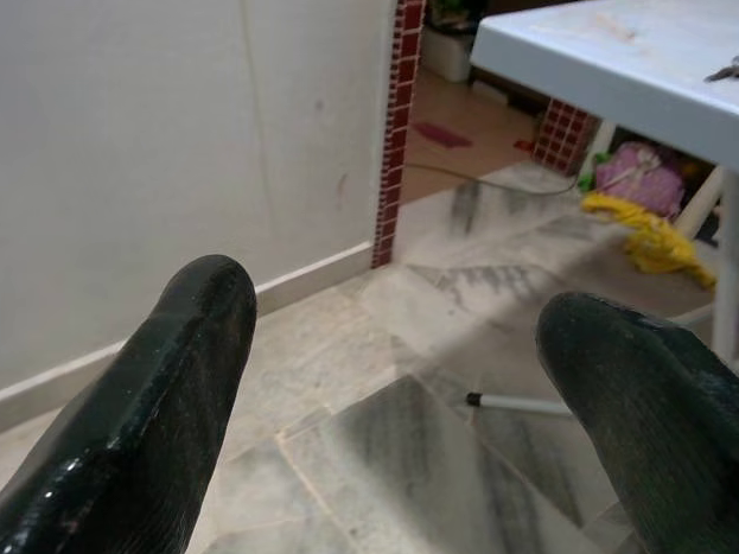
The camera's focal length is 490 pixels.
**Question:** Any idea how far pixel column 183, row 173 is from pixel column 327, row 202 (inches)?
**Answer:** 13.3

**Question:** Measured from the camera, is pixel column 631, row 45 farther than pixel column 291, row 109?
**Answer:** No.

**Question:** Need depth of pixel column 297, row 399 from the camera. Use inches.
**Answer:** 38.8

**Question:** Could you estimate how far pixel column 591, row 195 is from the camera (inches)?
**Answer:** 64.2

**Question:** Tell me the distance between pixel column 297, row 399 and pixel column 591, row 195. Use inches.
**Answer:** 48.3

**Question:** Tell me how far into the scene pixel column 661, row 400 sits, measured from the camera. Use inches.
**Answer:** 2.7

